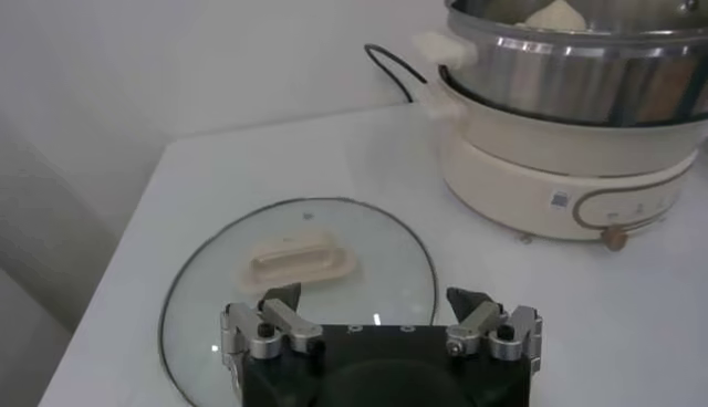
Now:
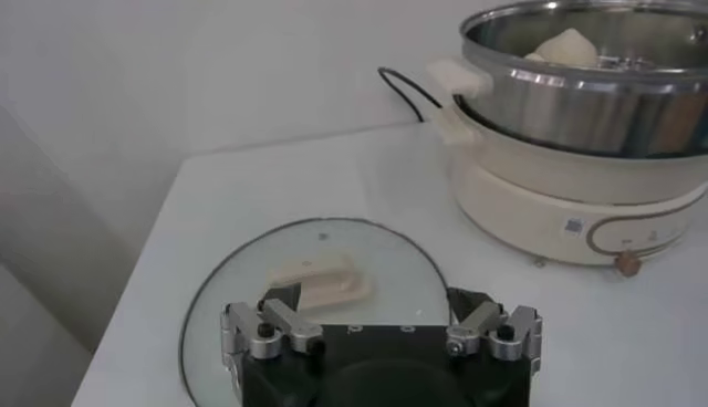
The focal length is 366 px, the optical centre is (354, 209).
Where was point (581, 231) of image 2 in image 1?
[567, 205]
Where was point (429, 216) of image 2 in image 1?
[416, 194]
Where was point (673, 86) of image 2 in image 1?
[661, 50]
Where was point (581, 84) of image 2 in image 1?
[569, 50]
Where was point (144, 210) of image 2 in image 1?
[127, 195]
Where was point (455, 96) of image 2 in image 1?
[440, 70]
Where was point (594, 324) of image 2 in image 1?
[580, 298]
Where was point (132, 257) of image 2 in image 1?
[116, 243]
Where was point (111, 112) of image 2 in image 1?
[87, 92]
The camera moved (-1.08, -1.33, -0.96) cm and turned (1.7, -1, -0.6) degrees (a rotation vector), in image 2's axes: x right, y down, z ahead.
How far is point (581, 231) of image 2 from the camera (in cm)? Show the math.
In image 1: (567, 205)
Lens distortion: small
Corrected for the turn = (567, 205) rotated by (-1.7, 1, 0.6) degrees = (576, 218)
Shift in y = 218 - 231 = -13 px
Pixels from centre = 218 - 209 = 9 px
Depth = (focal length · move down - pixels from centre · move ahead) / shift = (366 · (-1.33) - 9 · (-0.96)) / (-13) = (-486.78 - (-8.64)) / (-13) = -478.14 / (-13) = 36.8 cm
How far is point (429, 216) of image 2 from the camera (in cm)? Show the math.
In image 1: (416, 194)
Lens distortion: small
Corrected for the turn = (416, 194) rotated by (-1.7, 1, 0.6) degrees = (423, 206)
Shift in y = 206 - 216 = -10 px
Pixels from centre = 206 - 209 = -3 px
Depth = (focal length · move down - pixels from centre · move ahead) / shift = (366 · (-1.33) - (-3) · (-0.96)) / (-10) = (-486.78 - 2.88) / (-10) = -489.66 / (-10) = 49.0 cm
